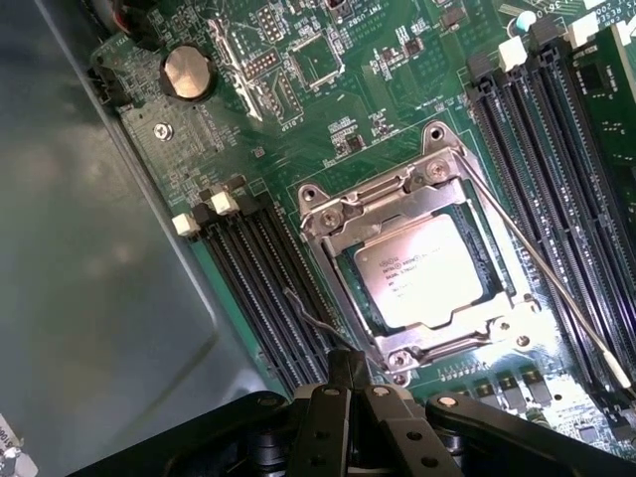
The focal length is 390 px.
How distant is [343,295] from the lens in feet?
0.564

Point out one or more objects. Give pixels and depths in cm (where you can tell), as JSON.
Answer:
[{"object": "cpu", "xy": [422, 269], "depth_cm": 15.8}, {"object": "thin wire lever", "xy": [326, 328]}, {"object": "round coin battery", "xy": [186, 72], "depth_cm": 15.7}]

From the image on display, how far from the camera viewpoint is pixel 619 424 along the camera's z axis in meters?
0.152

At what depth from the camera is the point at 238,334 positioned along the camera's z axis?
190mm

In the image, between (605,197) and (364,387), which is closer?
(364,387)

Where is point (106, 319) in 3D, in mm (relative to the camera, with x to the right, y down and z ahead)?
(-70, 25, 129)

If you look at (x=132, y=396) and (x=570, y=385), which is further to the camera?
(x=570, y=385)

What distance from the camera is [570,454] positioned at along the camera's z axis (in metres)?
0.075

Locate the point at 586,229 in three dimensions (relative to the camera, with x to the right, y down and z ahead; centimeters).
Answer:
(10.2, -0.5, 14.6)

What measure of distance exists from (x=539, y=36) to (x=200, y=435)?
14.7 cm

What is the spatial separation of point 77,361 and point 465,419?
0.356 ft

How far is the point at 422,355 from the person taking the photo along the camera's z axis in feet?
0.557

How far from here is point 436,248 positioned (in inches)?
6.08

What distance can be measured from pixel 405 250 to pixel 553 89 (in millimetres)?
77

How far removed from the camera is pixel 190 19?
6.16 inches

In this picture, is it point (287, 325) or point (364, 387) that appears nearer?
point (364, 387)

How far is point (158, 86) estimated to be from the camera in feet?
0.546

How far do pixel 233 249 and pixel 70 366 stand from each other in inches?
3.13
